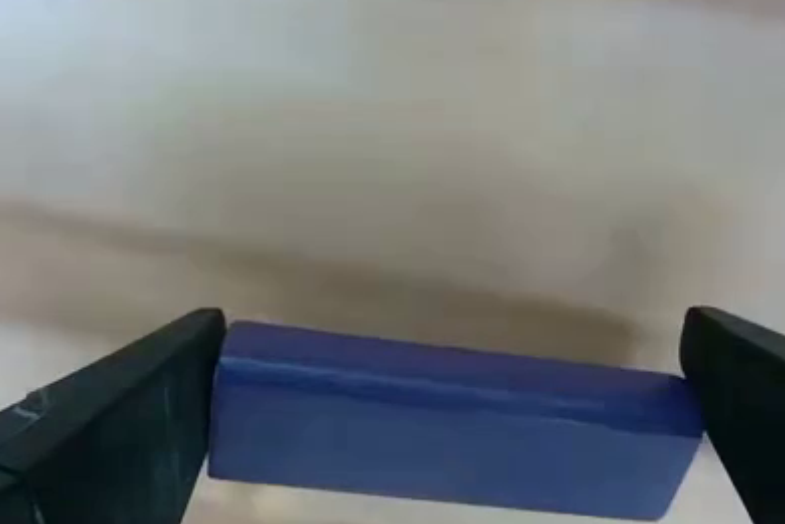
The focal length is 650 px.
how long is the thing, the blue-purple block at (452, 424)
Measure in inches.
2.9 in

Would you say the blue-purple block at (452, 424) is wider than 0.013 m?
Yes

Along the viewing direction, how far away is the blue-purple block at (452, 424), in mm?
98 mm

